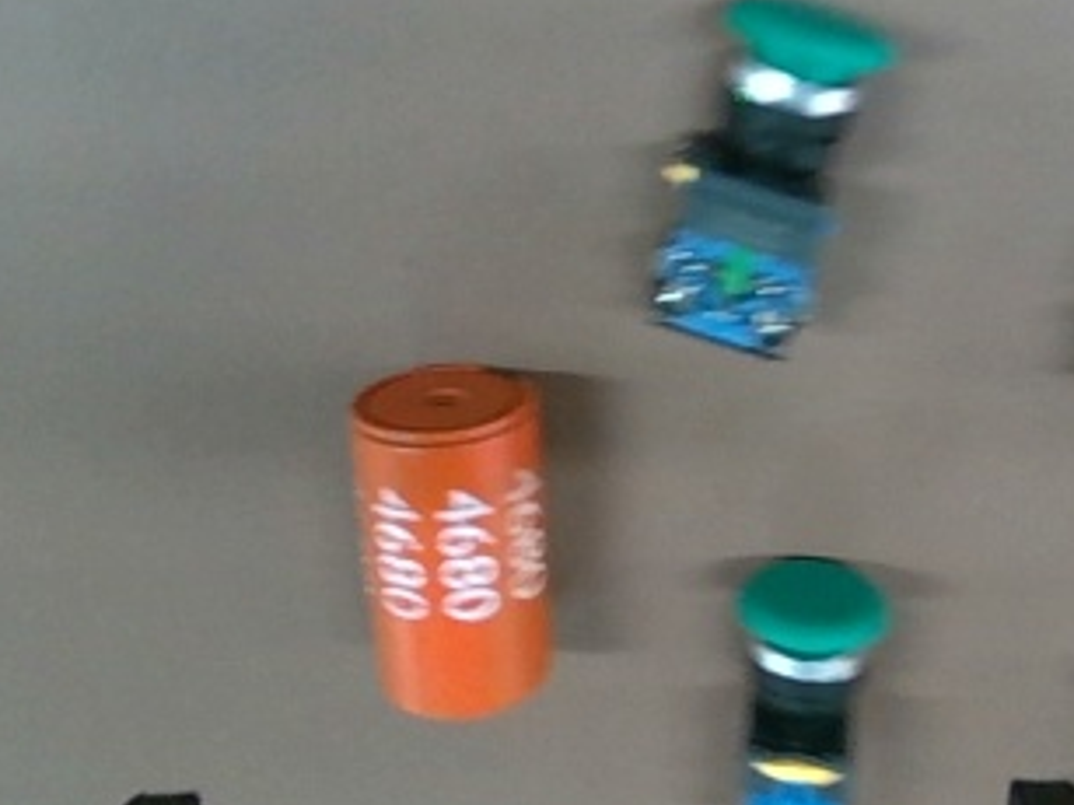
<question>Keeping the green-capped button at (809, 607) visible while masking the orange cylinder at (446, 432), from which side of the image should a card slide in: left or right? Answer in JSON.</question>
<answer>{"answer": "left"}</answer>
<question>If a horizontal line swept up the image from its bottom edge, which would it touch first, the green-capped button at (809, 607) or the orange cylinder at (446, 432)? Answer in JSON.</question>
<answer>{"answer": "the green-capped button"}</answer>
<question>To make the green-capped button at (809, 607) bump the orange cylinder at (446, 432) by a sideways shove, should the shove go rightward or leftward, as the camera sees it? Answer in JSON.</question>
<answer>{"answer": "leftward"}</answer>
